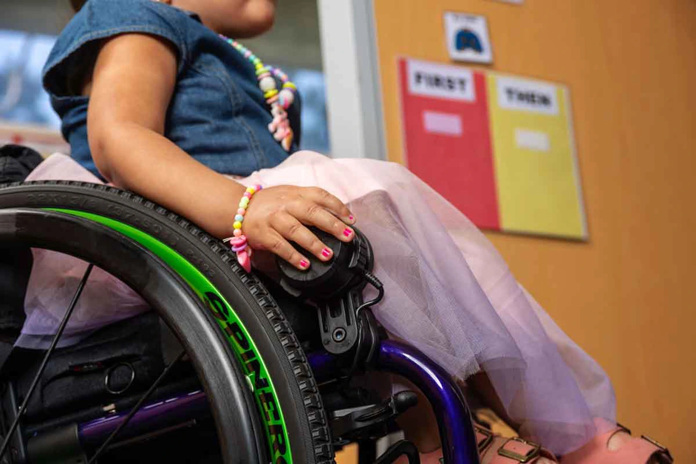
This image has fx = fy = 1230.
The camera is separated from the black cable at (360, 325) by 114.3 cm.
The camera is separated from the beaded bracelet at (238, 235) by 119.6 cm.
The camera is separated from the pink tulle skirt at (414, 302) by 119.5 cm.
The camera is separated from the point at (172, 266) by 116.3 cm.
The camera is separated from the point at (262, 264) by 122.8 cm.
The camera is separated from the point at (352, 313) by 115.1 cm.
